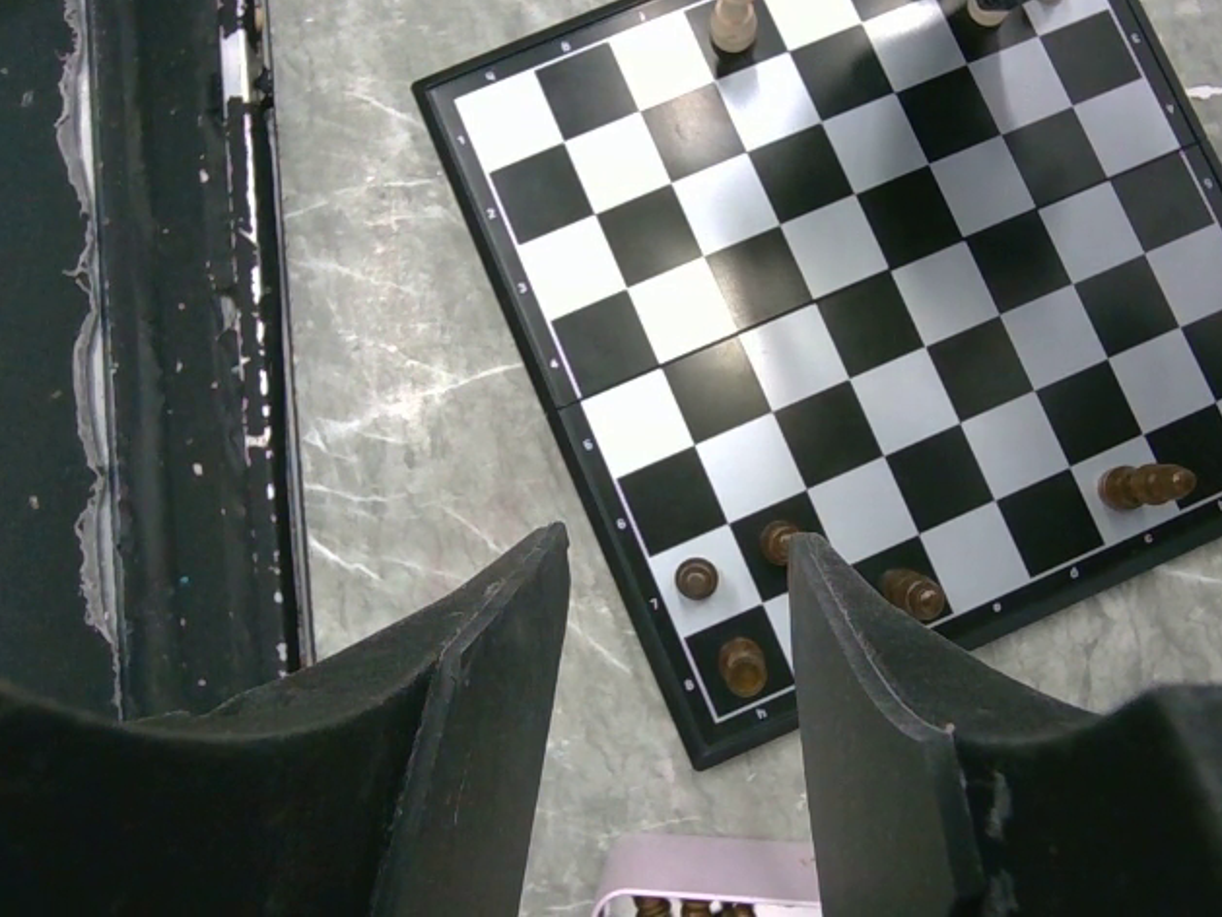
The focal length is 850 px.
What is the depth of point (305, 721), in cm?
6.6
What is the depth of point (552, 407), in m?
0.316
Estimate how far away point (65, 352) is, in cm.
32.5
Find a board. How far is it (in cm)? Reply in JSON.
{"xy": [888, 286], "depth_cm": 32.1}
